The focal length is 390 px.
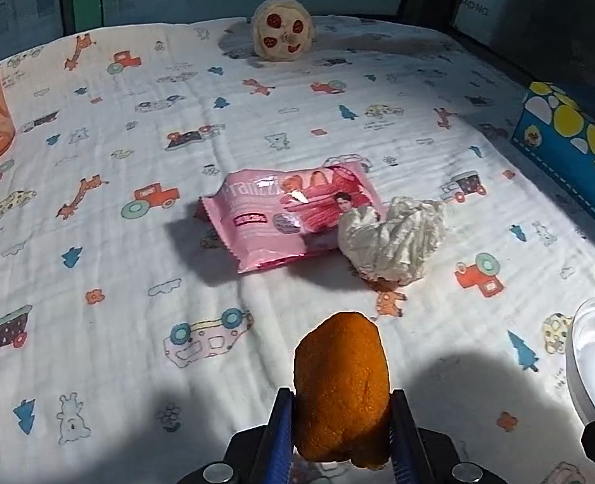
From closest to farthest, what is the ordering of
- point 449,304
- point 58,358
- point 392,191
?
1. point 58,358
2. point 449,304
3. point 392,191

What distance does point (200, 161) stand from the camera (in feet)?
1.019

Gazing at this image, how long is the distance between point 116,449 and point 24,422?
0.202 feet

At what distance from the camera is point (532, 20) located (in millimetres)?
707

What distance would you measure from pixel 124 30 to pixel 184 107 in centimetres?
18.2

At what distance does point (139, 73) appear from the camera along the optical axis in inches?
16.91

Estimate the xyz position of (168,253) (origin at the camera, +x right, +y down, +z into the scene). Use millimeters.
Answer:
(-83, 5, 242)

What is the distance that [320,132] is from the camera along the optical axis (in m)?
0.353

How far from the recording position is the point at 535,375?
0.642ft

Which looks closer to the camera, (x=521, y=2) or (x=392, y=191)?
(x=392, y=191)

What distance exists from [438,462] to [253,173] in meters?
0.212

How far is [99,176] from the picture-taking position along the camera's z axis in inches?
11.58

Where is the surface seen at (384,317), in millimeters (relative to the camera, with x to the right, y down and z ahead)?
(51, 43, 220)

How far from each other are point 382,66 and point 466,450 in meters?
0.486

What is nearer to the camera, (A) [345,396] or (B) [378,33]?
(A) [345,396]

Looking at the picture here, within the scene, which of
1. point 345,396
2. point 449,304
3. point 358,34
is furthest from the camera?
point 358,34

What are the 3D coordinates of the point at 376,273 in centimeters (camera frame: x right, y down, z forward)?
(4.5, 1.8, 22.0)

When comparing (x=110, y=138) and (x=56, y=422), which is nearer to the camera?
(x=56, y=422)

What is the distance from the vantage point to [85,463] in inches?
5.84

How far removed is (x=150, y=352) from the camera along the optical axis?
0.194 m

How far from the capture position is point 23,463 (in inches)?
5.57

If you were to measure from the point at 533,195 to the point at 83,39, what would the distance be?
21.15 inches

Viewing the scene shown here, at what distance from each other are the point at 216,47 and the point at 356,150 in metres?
0.290
